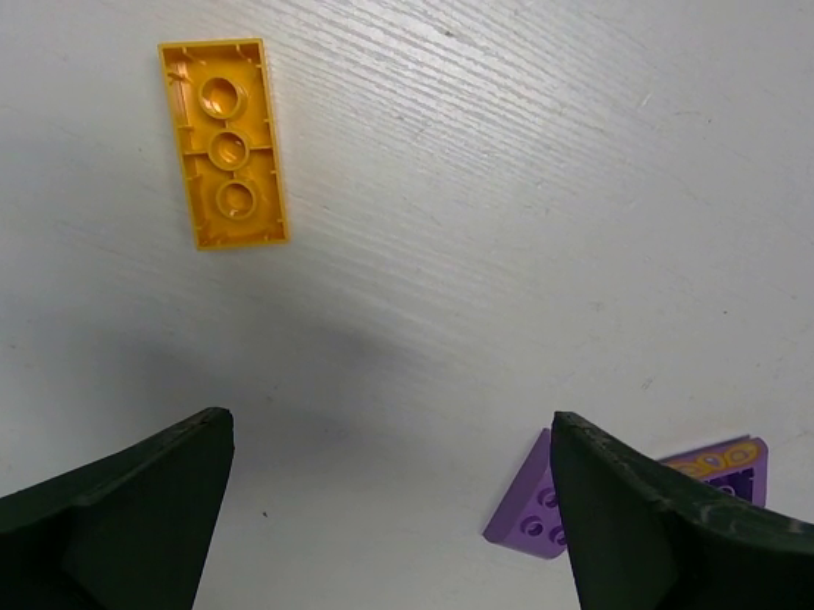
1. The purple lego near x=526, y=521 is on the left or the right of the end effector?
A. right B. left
A
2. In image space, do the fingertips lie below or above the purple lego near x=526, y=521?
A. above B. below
A
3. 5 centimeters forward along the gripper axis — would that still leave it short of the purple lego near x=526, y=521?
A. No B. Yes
A
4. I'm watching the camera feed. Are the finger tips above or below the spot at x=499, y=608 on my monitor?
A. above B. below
A
